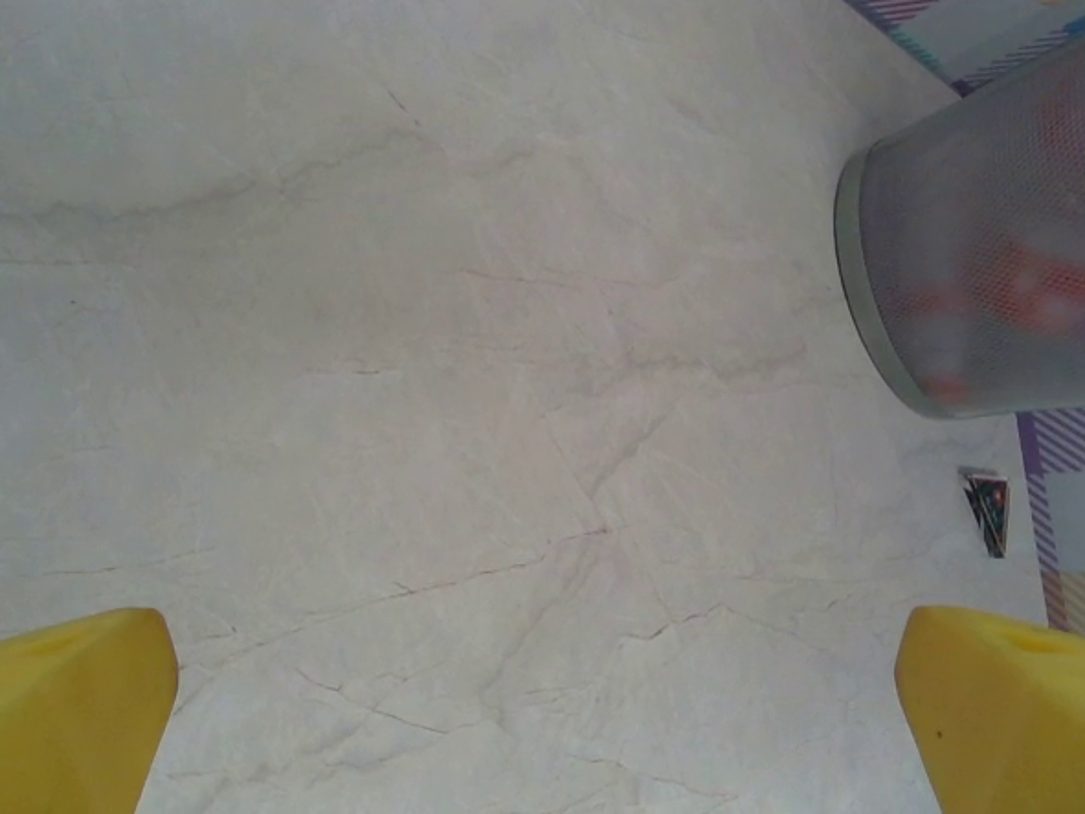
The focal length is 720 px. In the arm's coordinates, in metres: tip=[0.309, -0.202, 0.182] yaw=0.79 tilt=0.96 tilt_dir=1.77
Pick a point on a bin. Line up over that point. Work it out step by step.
Bin: pixel (997, 245)
Where the gripper would land: (197, 620)
Error right in the image ≈ 0.387 m
Error up in the image ≈ 0.199 m
Image right, in the arm's axes = (cos(yaw), sin(yaw)) = (cos(0.79), sin(0.79)) = (0.704, 0.710)
Image up, in the arm's axes = (-sin(yaw), cos(yaw)) = (-0.710, 0.704)
Move = error right × image right + error up × image up = 0.387 × (0.704, 0.710) + 0.199 × (-0.710, 0.704) = (0.131, 0.415) m
New position = tip + move = (0.309, -0.202) + (0.131, 0.415) = (0.440, 0.213) m
Length of the move = √(0.131² + 0.415²) = 0.435 m
Already lined up (within 0.02 m)? 0.435 ≥ 0.02, so no
